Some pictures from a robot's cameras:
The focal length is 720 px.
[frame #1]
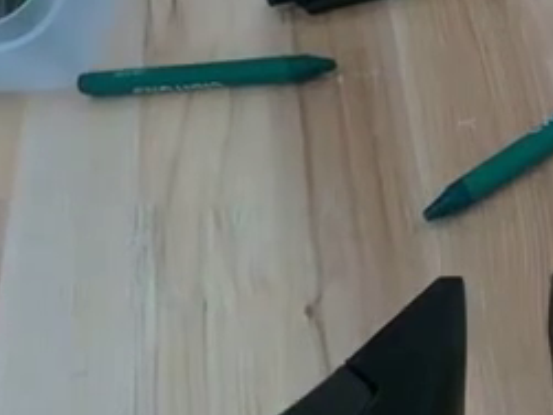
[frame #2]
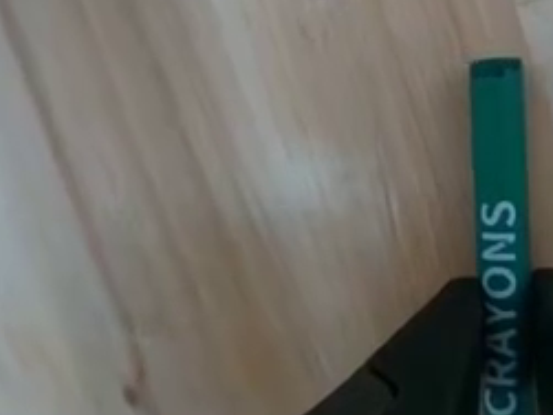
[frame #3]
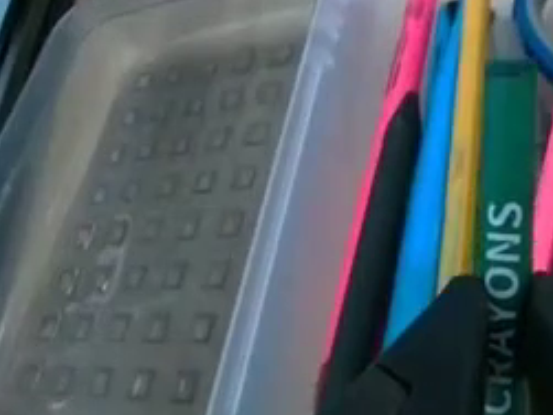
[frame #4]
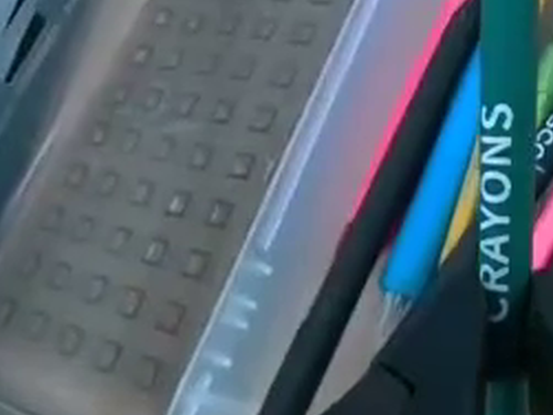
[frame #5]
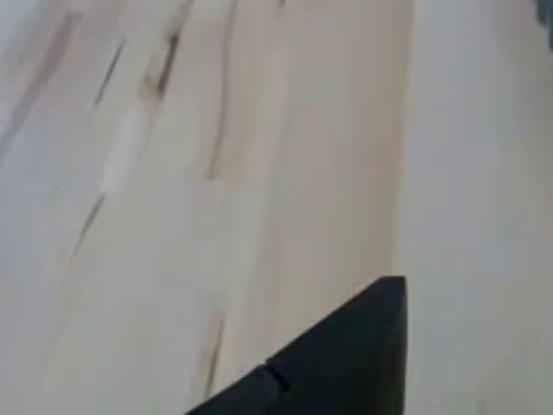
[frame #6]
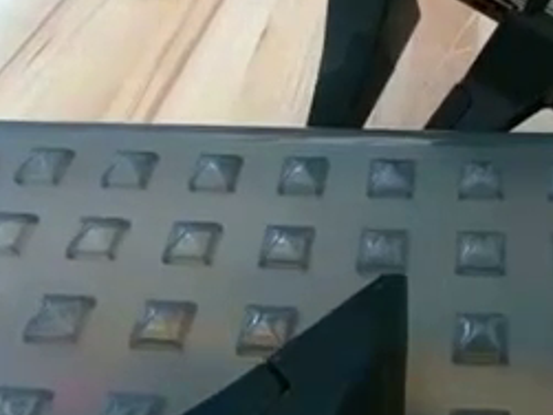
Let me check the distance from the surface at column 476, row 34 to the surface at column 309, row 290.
~0.168 metres
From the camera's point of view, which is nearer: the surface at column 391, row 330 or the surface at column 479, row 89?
The surface at column 391, row 330.
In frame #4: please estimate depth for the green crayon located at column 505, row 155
Around 0.088 metres.
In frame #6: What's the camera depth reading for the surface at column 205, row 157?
It's 0.163 metres away.
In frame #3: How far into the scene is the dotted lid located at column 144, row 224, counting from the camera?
Maybe 0.256 metres.
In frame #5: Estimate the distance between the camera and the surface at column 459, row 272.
About 0.156 metres from the camera.
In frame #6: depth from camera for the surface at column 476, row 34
About 0.263 metres from the camera.
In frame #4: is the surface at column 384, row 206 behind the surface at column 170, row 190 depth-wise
nope
